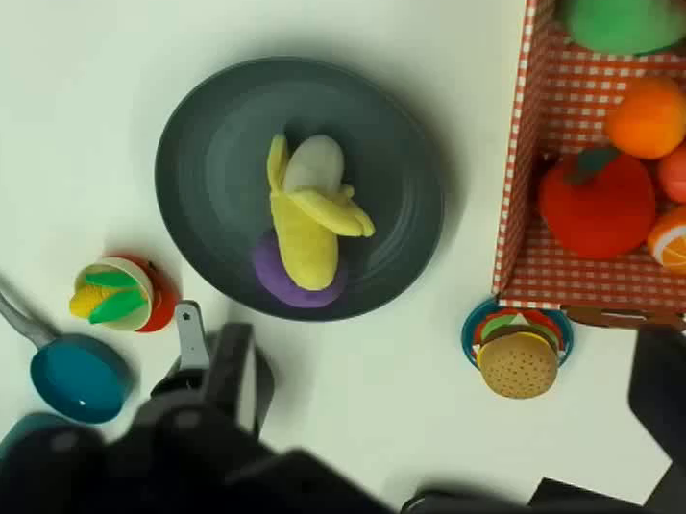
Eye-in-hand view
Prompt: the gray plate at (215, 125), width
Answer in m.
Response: 0.260 meters

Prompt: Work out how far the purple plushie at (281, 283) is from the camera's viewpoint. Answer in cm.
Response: 61.2 centimeters

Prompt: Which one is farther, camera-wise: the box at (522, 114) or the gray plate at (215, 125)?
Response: the gray plate

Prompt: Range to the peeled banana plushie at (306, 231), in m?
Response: 0.561 meters

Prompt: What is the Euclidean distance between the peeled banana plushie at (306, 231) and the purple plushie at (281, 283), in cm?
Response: 7.1 centimeters

